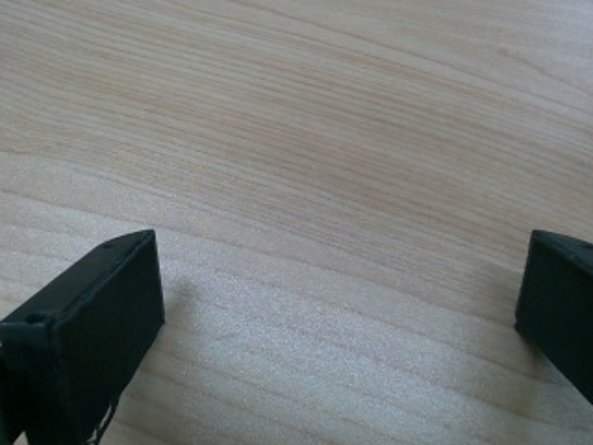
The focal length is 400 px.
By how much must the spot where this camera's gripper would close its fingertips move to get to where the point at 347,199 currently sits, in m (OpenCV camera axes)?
(0.003, -0.013, 0.002)

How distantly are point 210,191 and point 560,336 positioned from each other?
0.09 meters

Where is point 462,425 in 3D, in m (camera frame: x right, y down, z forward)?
(0.037, 0.045, 0.088)

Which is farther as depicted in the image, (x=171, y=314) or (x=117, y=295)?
(x=171, y=314)

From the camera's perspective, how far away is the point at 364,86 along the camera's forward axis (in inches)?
5.29

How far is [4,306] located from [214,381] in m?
0.06

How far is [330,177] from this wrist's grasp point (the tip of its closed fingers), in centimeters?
2.1

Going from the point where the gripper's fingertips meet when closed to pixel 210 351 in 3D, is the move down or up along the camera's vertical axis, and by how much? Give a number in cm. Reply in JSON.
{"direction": "down", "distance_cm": 2.4}

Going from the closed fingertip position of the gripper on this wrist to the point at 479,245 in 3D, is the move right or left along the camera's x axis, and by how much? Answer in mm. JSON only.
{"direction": "right", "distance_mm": 38}

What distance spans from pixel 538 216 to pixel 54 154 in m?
0.14

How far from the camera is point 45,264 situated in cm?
10.7

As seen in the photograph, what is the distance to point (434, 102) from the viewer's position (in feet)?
0.43

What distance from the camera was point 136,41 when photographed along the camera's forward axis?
0.480 ft

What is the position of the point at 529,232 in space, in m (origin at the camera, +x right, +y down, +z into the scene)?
(0.064, 0.003, 0.109)

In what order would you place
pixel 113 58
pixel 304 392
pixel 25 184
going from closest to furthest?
pixel 304 392 → pixel 25 184 → pixel 113 58

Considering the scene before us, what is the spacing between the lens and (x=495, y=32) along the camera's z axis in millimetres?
146

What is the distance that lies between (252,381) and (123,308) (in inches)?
1.44

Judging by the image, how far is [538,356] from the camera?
94 mm

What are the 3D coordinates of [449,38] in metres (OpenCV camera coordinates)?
(0.056, -0.067, 0.145)

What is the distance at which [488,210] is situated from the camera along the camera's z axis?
112mm

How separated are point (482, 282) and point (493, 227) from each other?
0.68 inches

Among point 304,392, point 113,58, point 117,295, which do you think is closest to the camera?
point 117,295

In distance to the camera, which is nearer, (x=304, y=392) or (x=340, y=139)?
(x=304, y=392)

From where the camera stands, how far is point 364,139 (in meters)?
0.12

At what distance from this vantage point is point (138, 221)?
11.2 cm

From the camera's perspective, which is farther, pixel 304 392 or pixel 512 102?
pixel 512 102

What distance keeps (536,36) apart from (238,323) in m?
0.15
